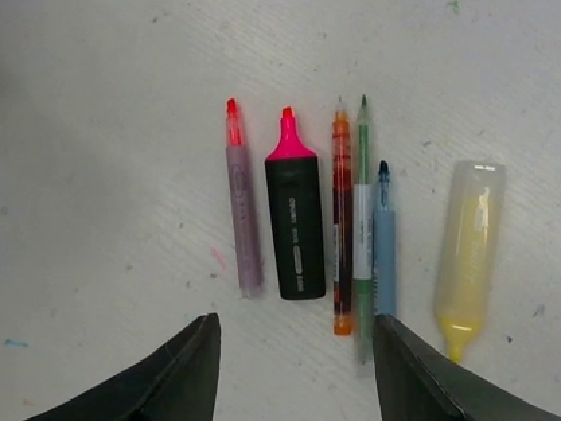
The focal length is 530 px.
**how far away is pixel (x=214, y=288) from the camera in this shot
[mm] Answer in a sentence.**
The camera is separated from pixel (x=214, y=288) by 292 millimetres.

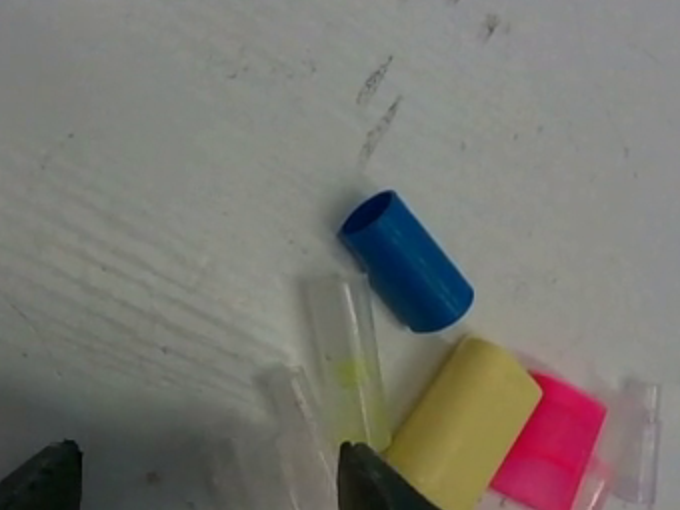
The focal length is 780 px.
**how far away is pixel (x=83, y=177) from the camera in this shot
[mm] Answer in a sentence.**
The camera is separated from pixel (x=83, y=177) by 146 millimetres.

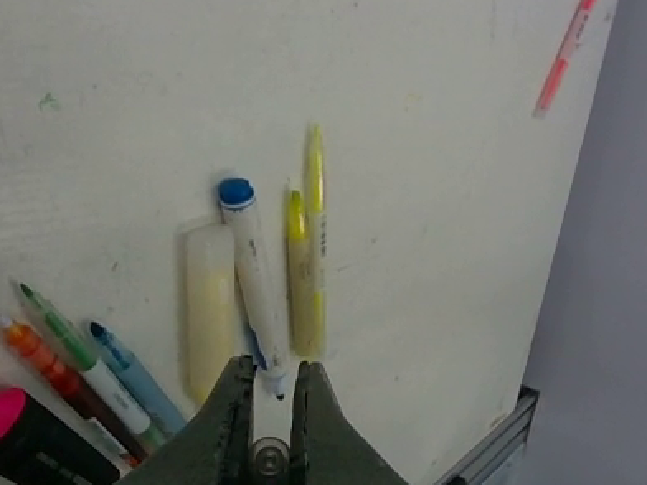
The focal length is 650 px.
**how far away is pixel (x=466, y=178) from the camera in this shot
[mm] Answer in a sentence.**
The camera is separated from pixel (x=466, y=178) by 477 millimetres.

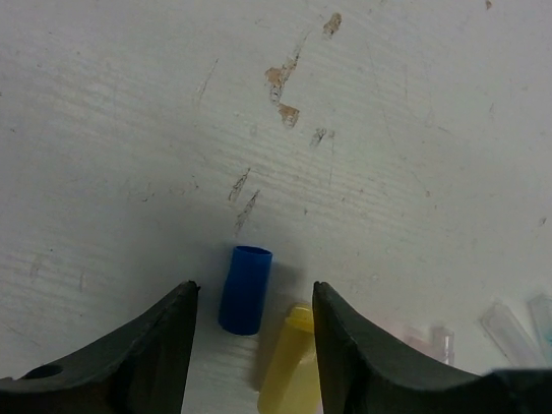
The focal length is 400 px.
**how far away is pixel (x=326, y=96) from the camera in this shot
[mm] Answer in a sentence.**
The camera is separated from pixel (x=326, y=96) by 154 millimetres.

